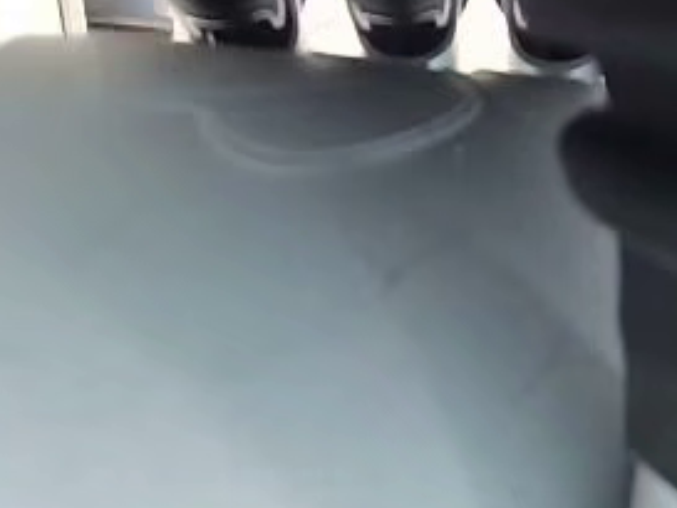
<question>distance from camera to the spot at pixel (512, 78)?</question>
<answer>Approximately 4.1 in.</answer>
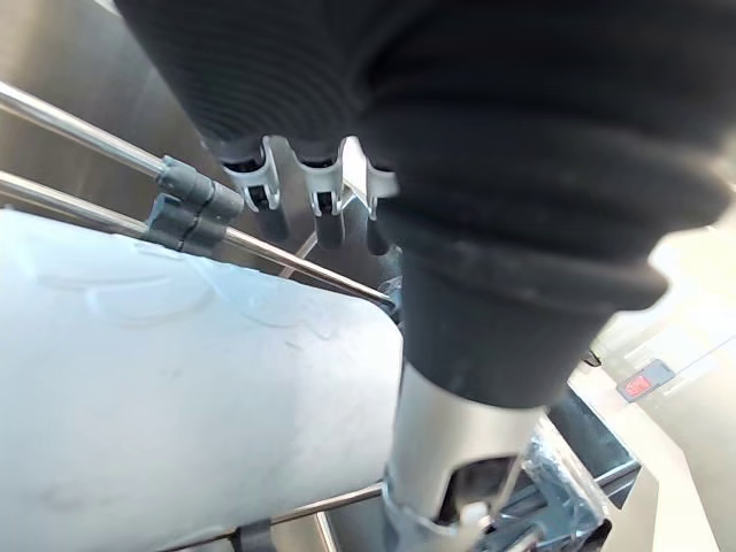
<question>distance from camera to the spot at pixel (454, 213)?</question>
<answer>Approximately 2.1 in.</answer>
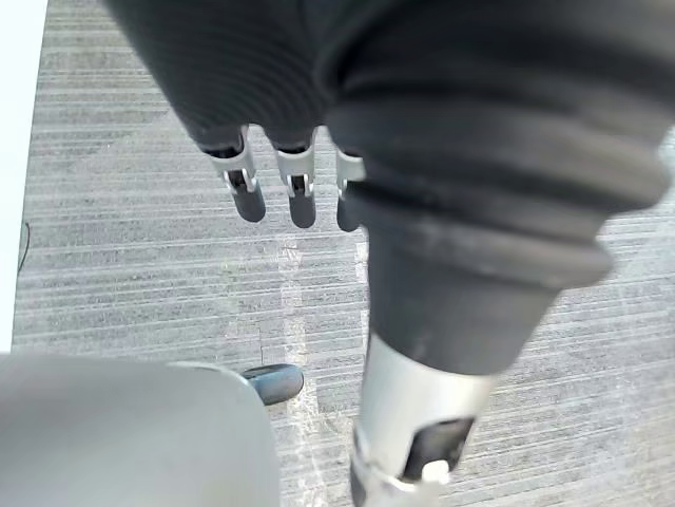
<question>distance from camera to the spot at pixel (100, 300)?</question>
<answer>Approximately 24.0 in.</answer>
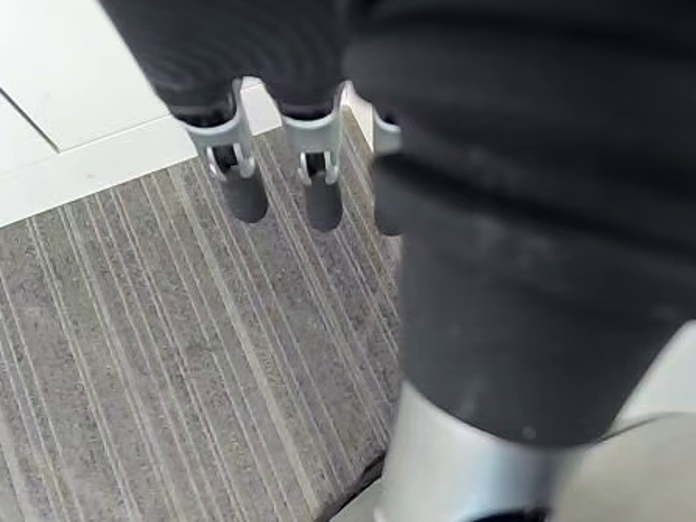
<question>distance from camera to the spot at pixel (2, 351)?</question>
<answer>Approximately 24.2 in.</answer>
